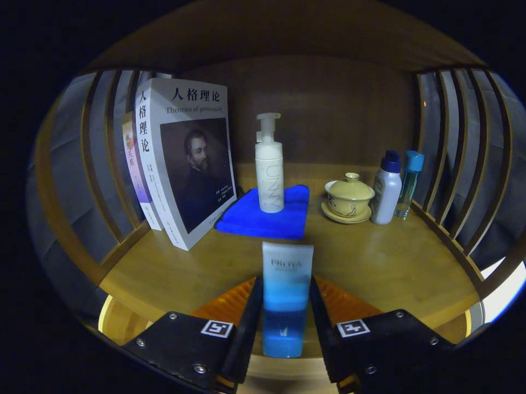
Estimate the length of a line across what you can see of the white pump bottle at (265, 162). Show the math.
Real size ~ 3.9 cm
Edge pixels: (256, 163), (282, 162)
Size in pixels = sqrt((282 - 256)**2 + (163 - 162)**2) = 26 px
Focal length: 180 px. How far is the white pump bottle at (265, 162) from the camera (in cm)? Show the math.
Depth = focal length * real size / size in pixels = 180 * 3.9 / 26 = 27.0 cm
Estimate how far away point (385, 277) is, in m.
0.17
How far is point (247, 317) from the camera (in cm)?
8.3
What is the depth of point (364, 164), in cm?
35.2
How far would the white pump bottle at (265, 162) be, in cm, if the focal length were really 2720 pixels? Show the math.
Depth = focal length * real size / size in pixels = 2720 * 3.9 / 26 = 408.0 cm
